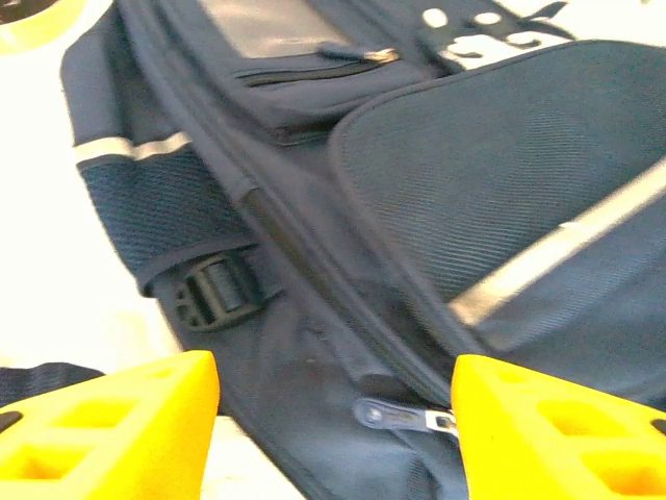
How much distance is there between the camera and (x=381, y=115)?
0.17 metres

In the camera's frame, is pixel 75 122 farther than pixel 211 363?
Yes

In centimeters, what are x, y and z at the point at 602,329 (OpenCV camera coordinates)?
(9.9, 3.0, 14.7)

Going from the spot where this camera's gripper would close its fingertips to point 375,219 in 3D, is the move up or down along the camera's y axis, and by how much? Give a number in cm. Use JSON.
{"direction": "up", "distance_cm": 4.0}

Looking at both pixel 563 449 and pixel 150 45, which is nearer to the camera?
pixel 563 449

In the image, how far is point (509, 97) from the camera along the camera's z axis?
19.4 centimetres

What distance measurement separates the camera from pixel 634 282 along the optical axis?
0.15 metres

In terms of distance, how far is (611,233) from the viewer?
0.15 m

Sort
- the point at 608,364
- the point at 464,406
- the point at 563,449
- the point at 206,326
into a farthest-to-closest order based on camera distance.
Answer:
the point at 206,326 > the point at 608,364 > the point at 464,406 > the point at 563,449

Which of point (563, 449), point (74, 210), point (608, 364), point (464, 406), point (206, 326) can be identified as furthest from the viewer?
point (74, 210)

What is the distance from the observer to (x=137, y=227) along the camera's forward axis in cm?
19.3

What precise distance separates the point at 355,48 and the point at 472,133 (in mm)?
108

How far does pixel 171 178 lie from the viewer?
0.678 ft

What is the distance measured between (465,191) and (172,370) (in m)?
0.13

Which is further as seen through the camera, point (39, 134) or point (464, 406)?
point (39, 134)

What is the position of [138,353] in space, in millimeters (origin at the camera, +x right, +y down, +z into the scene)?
(-108, 59, 227)

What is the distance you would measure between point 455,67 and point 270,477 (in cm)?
26.4

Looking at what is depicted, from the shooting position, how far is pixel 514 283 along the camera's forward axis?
0.14m

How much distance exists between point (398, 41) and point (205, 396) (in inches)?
9.94

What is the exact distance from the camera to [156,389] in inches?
2.85

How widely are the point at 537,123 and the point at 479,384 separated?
0.506 feet

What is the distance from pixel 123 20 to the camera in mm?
238

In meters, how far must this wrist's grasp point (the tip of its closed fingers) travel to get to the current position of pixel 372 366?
0.07

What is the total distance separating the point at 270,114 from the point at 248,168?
0.03m

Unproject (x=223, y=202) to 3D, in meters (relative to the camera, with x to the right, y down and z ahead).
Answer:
(-0.056, -0.023, 0.210)

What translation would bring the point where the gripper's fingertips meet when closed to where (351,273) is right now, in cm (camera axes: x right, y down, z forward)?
(0.7, -2.0, 6.1)

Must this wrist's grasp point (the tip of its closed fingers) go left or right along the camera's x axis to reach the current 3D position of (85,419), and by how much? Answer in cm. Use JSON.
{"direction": "left", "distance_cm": 4.4}
